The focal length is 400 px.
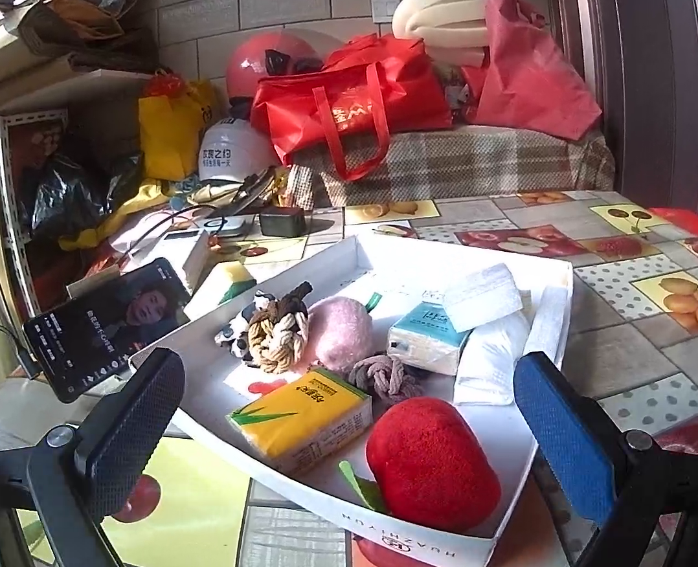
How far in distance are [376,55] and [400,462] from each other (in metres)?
0.812

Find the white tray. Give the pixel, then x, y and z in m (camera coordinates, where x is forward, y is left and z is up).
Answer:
[419, 538], at (0.136, -0.028, -0.104)

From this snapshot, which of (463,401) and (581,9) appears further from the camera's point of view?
(581,9)

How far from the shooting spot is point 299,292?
0.915 feet

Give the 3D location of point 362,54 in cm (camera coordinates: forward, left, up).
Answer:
(75.3, -3.0, 48.9)

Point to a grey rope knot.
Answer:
(386, 378)

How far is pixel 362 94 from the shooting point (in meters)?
0.735

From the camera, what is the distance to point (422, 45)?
721 mm

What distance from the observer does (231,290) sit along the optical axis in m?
0.328

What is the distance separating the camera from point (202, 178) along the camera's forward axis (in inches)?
36.21

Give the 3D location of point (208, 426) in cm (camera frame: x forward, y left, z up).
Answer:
(24.3, 9.3, -9.7)

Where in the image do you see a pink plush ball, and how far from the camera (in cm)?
[344, 334], 26.4 cm

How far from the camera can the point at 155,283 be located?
1.108 ft

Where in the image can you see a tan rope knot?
[276,341]

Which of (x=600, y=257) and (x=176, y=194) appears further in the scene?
(x=176, y=194)

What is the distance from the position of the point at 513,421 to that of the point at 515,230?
1.293ft

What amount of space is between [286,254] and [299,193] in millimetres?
340

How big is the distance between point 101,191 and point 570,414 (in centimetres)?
106.7

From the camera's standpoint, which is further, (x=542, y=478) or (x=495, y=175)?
(x=495, y=175)

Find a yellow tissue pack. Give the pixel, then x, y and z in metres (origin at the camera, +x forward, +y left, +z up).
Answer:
(302, 419), at (0.210, 0.025, -0.075)

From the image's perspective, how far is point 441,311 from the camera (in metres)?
0.304

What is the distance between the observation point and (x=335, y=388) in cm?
23.3

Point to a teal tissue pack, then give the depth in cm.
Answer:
(428,341), 25.6 cm
